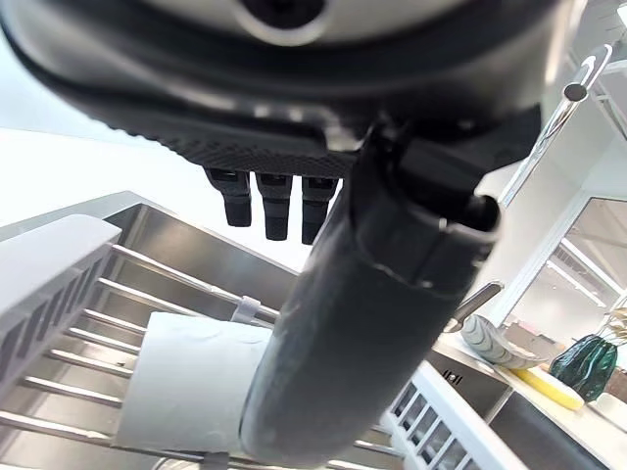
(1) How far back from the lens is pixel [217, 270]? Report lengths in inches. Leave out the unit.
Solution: 15
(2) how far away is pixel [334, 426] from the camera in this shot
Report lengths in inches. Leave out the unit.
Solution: 3
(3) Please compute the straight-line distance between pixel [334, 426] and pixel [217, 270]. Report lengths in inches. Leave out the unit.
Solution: 14
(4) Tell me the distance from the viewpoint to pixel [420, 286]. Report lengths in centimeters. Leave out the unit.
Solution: 5
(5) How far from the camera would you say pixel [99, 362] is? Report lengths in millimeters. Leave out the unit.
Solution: 181
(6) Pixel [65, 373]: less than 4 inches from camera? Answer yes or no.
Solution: no
